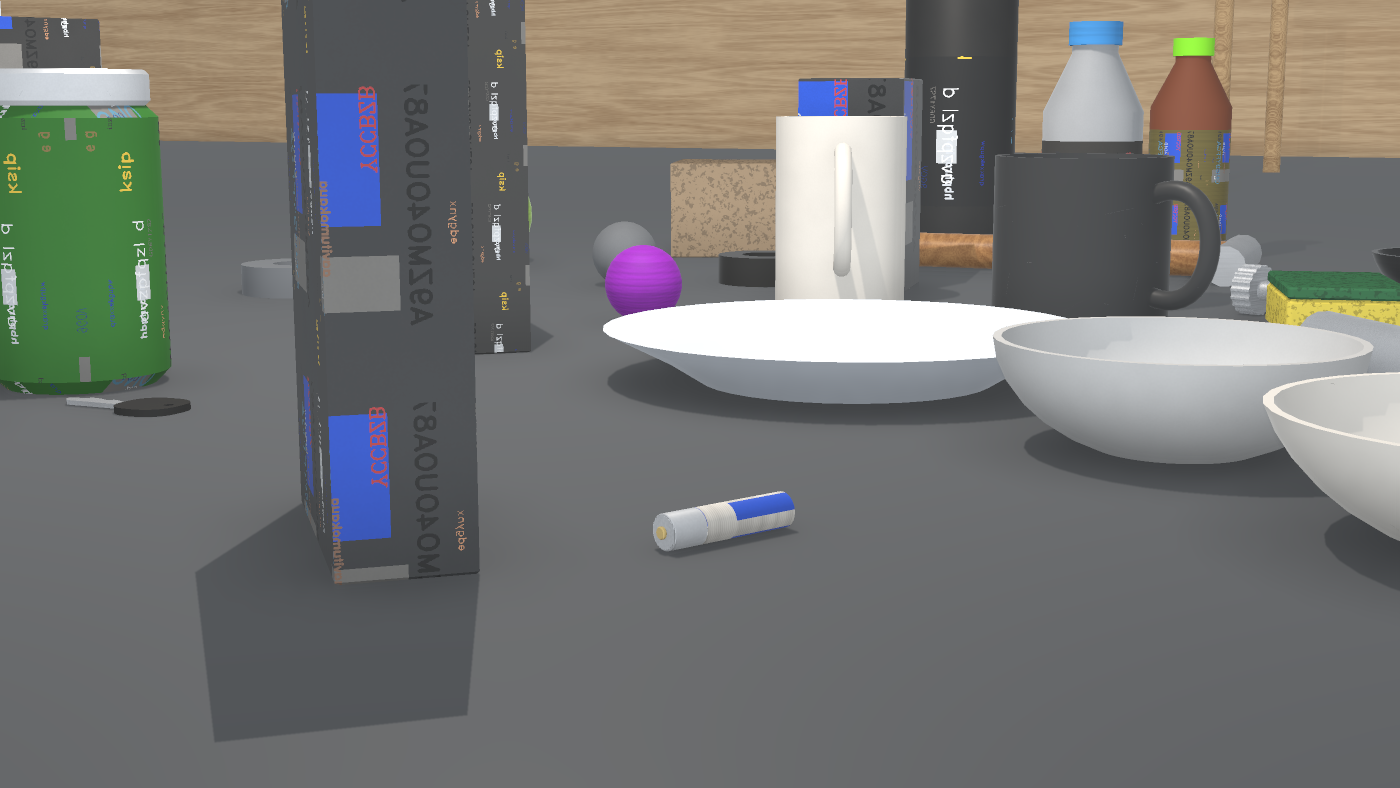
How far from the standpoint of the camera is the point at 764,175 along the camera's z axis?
4.438 feet

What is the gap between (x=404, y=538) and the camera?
445 mm

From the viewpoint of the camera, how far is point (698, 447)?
0.618m

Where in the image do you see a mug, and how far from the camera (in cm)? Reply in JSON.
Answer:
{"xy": [840, 207], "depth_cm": 97.3}

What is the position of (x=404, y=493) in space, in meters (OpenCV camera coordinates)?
(-0.075, 0.025, 0.443)

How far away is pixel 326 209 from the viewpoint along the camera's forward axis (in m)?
0.426

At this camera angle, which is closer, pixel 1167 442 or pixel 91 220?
pixel 1167 442

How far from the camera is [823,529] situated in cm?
50.0

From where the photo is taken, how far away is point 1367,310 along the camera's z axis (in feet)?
2.850

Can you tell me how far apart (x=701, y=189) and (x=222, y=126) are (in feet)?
14.107

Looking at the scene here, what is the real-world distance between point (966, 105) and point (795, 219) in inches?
14.60

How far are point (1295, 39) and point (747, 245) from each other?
9.069 feet

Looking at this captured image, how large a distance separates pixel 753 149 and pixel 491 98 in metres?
3.602

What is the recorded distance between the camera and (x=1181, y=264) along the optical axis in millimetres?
1199

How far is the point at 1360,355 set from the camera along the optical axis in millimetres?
569

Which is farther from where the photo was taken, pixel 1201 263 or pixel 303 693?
pixel 1201 263

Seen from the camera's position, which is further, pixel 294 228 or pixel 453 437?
pixel 294 228

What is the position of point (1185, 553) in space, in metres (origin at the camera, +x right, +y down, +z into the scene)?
(0.132, 0.043, 0.473)
